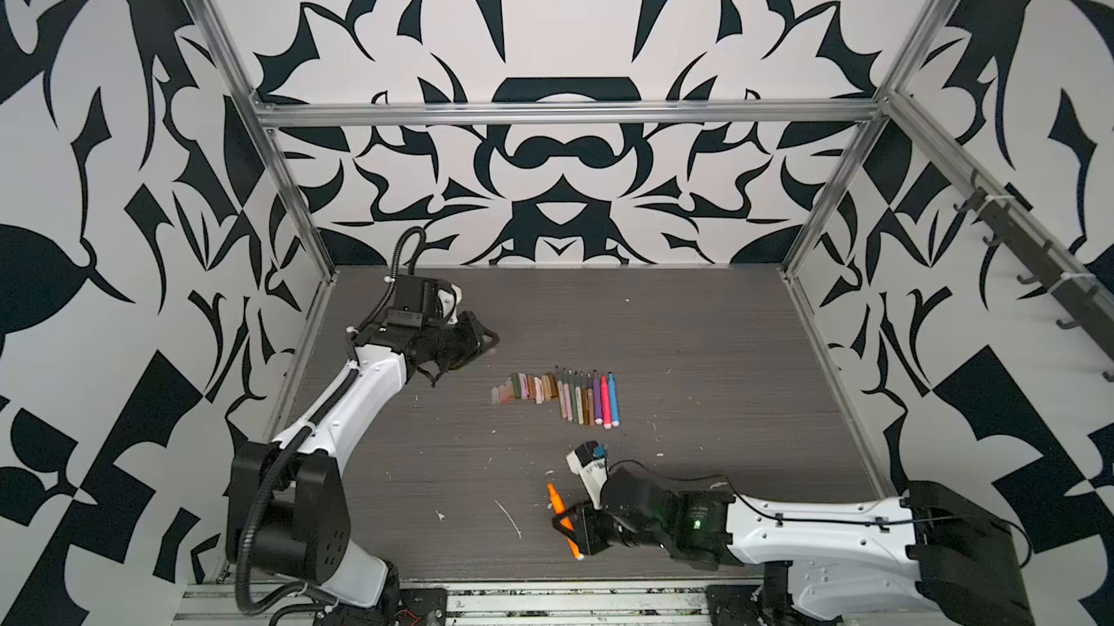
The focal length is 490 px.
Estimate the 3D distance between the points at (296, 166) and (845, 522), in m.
1.125
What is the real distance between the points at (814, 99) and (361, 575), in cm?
112.8
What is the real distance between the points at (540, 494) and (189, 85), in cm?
89.9
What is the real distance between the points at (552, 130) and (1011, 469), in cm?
92.6
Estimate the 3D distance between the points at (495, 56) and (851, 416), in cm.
100.6
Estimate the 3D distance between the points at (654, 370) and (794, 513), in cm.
53.0
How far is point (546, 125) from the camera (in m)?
0.987
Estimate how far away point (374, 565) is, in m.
0.632
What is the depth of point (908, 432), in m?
0.903
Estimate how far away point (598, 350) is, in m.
1.074
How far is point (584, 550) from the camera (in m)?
0.664
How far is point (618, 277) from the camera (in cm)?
126.6
